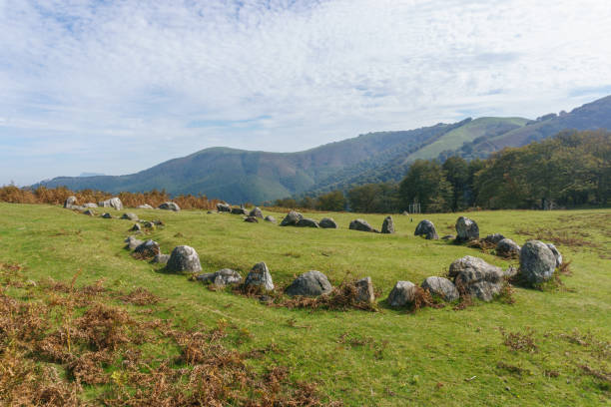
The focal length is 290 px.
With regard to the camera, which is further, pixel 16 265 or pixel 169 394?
pixel 16 265

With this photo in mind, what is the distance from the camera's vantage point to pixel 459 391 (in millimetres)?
6402

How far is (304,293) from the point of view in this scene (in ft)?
37.3

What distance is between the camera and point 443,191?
247 feet

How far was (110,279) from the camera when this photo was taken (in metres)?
11.9

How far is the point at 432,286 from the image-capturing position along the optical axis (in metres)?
11.4

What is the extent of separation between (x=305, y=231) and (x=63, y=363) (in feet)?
60.7

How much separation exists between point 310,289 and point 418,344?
4442 millimetres

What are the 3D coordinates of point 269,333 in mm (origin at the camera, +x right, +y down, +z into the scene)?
(-1055, 3773, 8469)

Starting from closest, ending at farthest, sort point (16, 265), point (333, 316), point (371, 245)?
point (333, 316) → point (16, 265) → point (371, 245)

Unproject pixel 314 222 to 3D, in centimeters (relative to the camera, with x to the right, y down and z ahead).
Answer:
(87, 179, 2683)

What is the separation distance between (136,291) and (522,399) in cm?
1174

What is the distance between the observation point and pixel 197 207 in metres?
42.1

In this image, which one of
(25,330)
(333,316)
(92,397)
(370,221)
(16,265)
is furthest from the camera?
(370,221)

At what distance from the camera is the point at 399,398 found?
6156 mm

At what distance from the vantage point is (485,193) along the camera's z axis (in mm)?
66812

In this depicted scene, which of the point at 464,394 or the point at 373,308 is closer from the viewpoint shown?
the point at 464,394

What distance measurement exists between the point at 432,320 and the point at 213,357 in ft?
23.0

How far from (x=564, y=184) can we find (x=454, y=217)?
33.3m

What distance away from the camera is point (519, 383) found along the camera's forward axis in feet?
21.9

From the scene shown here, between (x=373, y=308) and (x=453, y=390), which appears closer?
(x=453, y=390)

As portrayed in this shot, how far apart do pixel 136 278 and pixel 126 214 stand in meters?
16.5

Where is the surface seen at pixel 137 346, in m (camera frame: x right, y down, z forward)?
(-4.10, 3.49, 7.13)
